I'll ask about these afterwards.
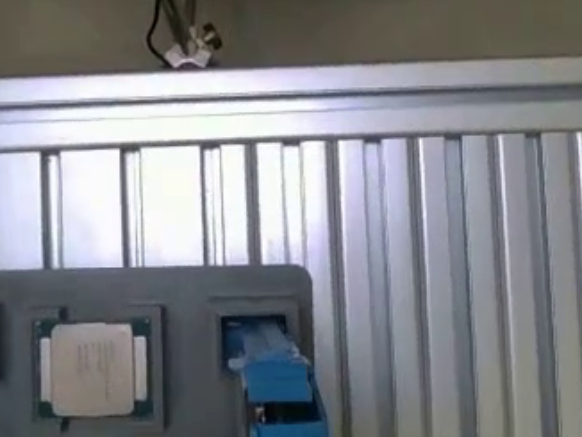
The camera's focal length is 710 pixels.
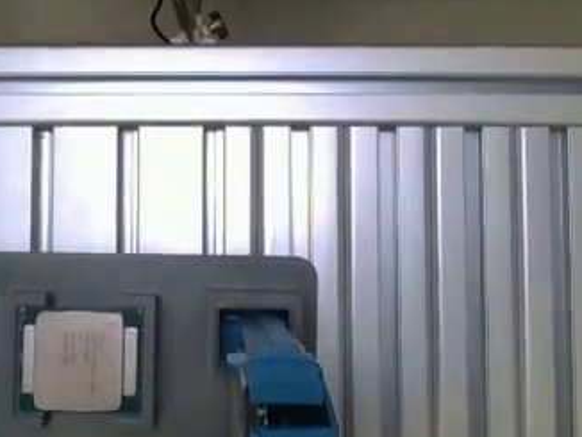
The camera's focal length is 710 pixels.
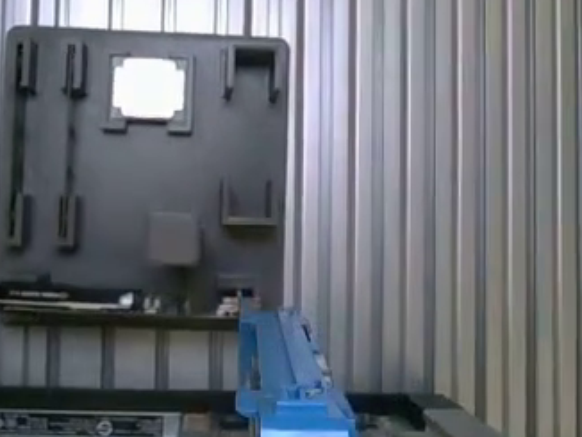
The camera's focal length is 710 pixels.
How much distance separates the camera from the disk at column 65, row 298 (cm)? around 42.4 cm
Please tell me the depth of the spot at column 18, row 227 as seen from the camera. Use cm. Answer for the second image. around 31.3 cm
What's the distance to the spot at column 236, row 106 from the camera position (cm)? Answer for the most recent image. around 51.0 cm
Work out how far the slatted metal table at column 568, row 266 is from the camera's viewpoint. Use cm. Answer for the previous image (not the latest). around 33.1 cm
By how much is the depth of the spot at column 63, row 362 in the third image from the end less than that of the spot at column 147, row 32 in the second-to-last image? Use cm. 84.7 cm
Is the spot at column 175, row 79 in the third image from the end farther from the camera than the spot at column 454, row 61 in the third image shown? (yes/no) no
